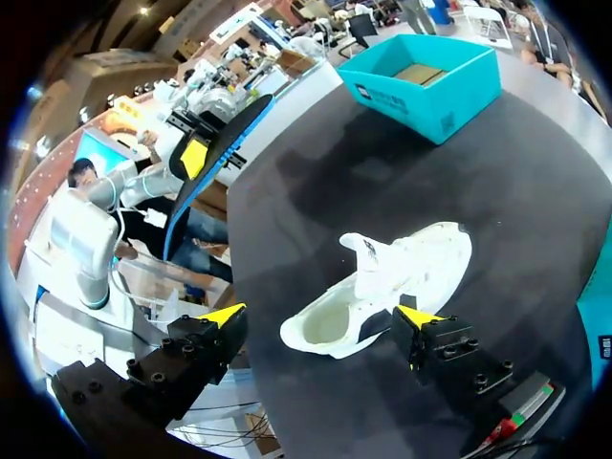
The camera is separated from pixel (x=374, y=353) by 11 in.
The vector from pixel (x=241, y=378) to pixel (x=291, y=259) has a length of 22 in.
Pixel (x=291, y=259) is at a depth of 18 in.
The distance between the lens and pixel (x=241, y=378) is 23 in.
